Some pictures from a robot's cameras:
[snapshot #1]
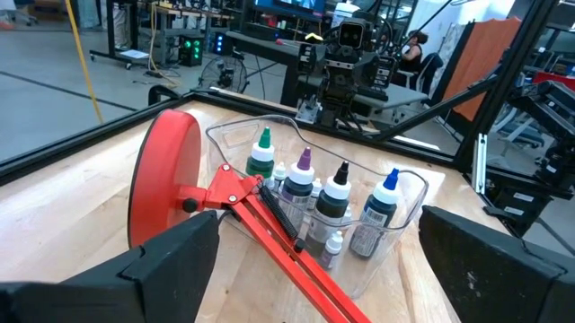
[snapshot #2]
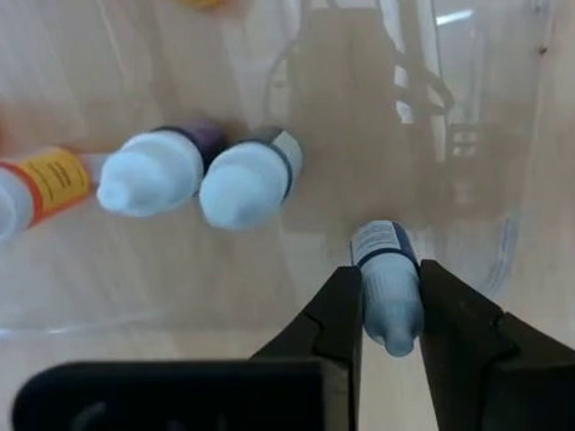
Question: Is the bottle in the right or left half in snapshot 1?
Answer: Right.

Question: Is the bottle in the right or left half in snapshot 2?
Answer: Right.

